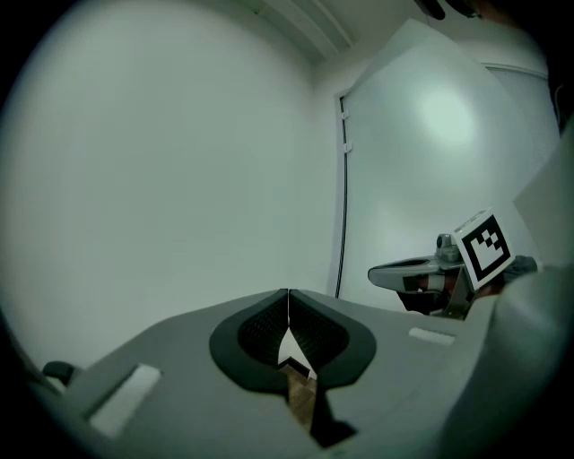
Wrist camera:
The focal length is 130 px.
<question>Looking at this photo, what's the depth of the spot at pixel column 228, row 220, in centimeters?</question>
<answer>50.6 cm</answer>
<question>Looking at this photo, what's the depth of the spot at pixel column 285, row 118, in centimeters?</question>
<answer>70.1 cm</answer>
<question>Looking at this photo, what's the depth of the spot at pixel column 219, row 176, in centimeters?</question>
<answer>47.3 cm</answer>
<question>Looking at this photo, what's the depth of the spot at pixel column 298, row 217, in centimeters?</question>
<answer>75.1 cm</answer>
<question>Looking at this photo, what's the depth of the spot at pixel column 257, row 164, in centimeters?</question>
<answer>59.0 cm</answer>
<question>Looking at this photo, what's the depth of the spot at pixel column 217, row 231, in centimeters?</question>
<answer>47.8 cm</answer>
